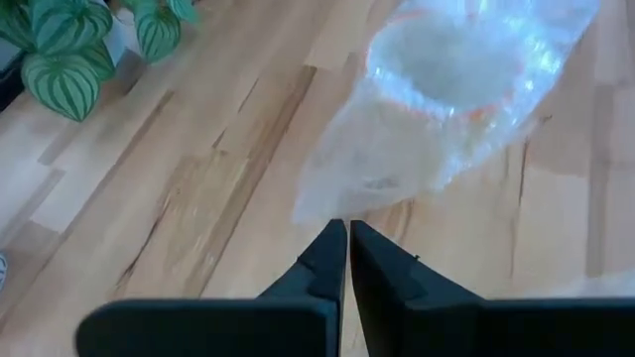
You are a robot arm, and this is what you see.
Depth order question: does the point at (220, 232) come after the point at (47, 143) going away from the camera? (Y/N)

N.

